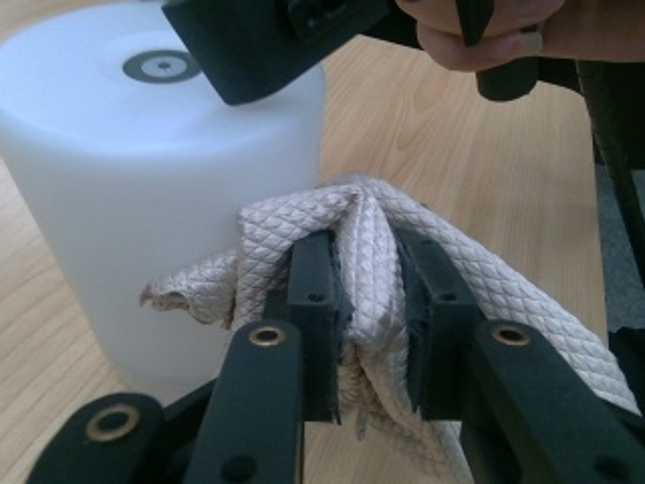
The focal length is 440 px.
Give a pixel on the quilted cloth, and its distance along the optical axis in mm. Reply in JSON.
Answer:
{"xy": [375, 273], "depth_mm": 81}

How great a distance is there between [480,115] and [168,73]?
299 mm

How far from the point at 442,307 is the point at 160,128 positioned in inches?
2.68

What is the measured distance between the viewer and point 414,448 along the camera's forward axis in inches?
3.54

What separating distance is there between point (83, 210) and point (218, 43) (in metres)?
0.051

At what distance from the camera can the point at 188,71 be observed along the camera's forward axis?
110 mm

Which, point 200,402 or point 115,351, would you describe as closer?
point 200,402

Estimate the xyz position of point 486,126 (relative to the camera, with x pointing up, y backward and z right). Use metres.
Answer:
(0.090, -0.341, 0.128)

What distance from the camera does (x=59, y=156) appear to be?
89mm

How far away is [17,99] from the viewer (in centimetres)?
9.4

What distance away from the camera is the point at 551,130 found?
1.140 ft

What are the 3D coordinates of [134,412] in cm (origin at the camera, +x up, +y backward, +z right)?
(-2.3, -5.8, -2.5)

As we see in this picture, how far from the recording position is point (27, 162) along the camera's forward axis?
93 millimetres

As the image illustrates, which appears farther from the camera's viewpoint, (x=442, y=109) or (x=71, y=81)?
(x=442, y=109)

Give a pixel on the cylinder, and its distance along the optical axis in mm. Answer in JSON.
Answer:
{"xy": [144, 190], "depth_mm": 94}

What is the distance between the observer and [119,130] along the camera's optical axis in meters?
0.091

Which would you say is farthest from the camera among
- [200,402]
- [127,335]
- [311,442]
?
[311,442]

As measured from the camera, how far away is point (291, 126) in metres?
0.104
